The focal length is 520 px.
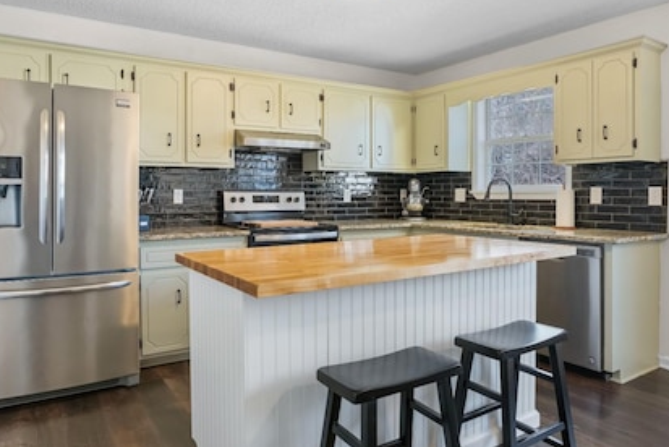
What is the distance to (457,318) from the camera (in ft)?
7.36

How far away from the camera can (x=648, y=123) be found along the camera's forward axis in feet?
10.8

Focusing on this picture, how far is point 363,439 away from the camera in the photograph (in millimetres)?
1581

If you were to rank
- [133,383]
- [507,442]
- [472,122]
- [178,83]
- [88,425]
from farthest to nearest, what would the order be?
[472,122] → [178,83] → [133,383] → [88,425] → [507,442]

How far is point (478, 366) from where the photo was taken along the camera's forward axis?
2.30 m

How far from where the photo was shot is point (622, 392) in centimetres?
302

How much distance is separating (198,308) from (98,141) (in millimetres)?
1475

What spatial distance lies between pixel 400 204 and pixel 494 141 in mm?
1170

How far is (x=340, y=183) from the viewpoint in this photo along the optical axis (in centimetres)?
493

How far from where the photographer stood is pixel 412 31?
3915 millimetres

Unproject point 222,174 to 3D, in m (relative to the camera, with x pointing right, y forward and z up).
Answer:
(-0.91, 4.28, 0.41)

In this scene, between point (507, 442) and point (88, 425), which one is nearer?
point (507, 442)

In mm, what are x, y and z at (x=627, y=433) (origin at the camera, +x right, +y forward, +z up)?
(1382, 2508, -983)

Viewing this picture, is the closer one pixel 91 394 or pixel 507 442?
pixel 507 442

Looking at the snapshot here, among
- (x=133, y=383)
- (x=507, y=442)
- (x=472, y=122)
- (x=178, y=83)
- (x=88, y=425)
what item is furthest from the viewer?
(x=472, y=122)

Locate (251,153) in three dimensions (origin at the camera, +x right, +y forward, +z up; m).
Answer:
(-0.69, 4.41, 0.60)

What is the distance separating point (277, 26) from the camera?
3814 mm

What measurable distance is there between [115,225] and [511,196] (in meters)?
2.89

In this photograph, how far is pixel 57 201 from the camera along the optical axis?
9.49 ft

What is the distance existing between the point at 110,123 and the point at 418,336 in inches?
84.6

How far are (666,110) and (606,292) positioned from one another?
49.5 inches

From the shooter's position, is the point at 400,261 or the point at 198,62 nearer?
the point at 400,261

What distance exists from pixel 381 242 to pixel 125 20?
2551mm
